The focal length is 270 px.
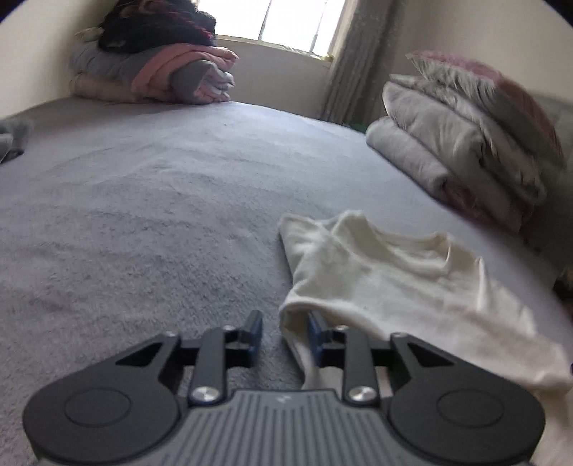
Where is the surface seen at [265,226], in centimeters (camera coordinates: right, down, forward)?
(-1.9, -2.6, 27.5)

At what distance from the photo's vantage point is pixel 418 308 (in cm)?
22.5

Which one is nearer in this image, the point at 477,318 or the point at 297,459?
the point at 297,459

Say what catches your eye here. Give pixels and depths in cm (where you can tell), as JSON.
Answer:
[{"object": "grey garment", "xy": [11, 140]}, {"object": "pillow", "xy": [465, 151], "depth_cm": 52.2}, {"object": "grey bed cover", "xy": [161, 214], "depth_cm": 24.2}, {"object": "cream T-shirt", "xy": [394, 286], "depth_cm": 24.3}]

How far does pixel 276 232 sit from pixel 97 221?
18.0 cm

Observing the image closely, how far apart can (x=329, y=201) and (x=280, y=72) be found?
7.052 ft

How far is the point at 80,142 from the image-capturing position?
0.361 meters

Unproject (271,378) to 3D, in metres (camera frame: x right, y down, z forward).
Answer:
(-0.007, 0.073, 0.142)

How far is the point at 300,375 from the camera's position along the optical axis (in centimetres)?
14.8

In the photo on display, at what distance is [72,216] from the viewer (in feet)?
0.661

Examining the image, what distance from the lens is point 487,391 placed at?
1.88 inches

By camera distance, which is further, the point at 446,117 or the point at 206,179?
the point at 446,117

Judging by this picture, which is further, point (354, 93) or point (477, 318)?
point (354, 93)

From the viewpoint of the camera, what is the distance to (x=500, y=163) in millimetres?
504

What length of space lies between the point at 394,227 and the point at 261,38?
2.440 m

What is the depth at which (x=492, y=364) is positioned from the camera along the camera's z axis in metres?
0.180

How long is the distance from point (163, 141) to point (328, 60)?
2178 millimetres

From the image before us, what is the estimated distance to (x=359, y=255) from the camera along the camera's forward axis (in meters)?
0.271
